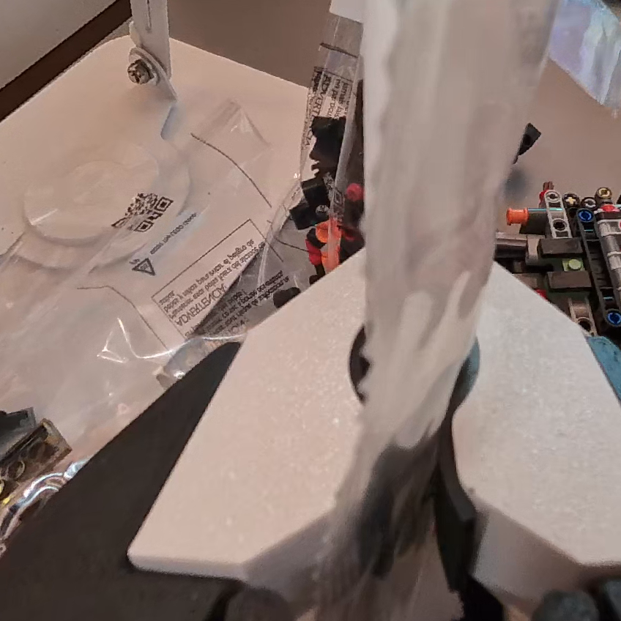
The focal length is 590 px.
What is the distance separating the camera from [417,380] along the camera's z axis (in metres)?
0.078

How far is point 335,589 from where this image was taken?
3.08 inches

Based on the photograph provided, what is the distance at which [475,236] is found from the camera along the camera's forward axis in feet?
0.227

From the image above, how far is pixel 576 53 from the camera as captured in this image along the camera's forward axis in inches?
10.41

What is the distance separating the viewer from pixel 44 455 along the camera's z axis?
0.233m

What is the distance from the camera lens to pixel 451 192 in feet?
0.200

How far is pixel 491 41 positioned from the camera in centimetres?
5.5

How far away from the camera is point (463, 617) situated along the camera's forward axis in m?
0.190
